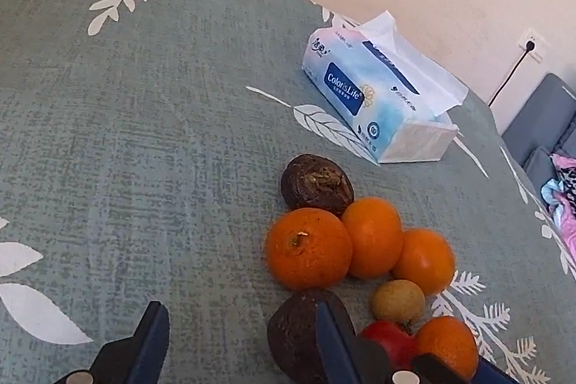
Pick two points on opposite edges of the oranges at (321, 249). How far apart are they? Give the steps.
True span ≈ 4.0 cm
Edges: (264, 249), (353, 249)
Span in the image = 353 - 264 = 89 px
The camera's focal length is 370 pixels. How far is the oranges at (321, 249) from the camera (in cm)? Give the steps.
Distance from the camera = focal length × true span / span in the image = 370 × 4.0 / 89 = 16.6 cm
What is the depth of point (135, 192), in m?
0.173
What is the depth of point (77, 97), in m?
0.198
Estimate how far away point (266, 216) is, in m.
0.194
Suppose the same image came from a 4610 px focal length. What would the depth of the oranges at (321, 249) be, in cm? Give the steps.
Distance from the camera = focal length × true span / span in the image = 4610 × 4.0 / 89 = 207.2 cm
